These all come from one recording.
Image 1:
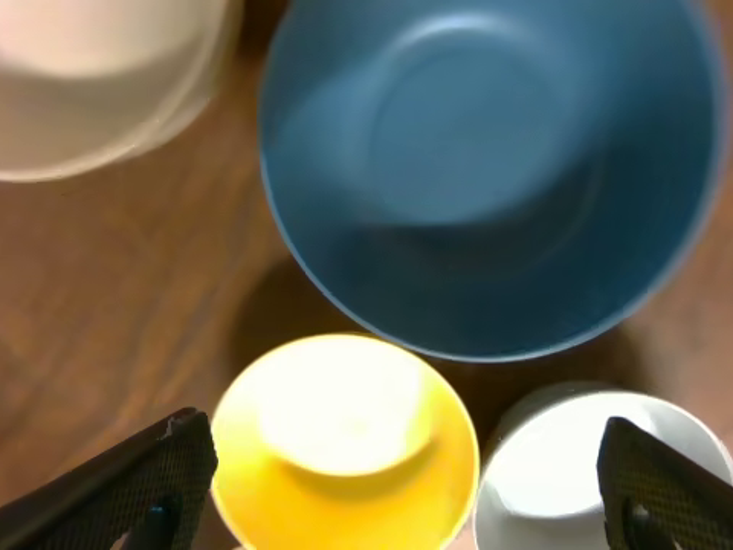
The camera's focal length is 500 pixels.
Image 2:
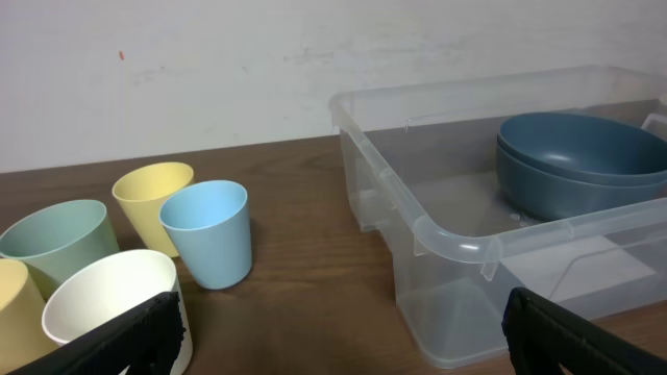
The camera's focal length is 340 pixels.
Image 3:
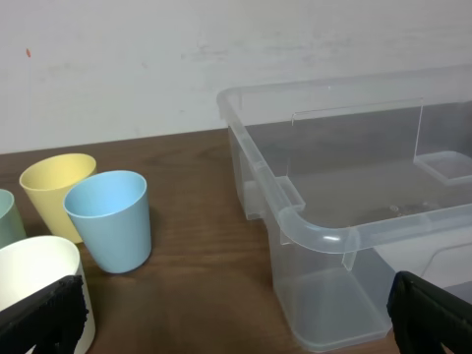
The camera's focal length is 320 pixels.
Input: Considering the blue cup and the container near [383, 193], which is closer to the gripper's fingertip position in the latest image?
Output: the blue cup
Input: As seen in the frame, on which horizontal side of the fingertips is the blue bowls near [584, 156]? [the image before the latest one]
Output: right
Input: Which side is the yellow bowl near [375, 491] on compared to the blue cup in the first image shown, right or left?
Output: left
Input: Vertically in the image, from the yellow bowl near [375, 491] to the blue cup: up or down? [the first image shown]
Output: up
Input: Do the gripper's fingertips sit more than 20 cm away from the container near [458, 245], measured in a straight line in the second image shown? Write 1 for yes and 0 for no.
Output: 0
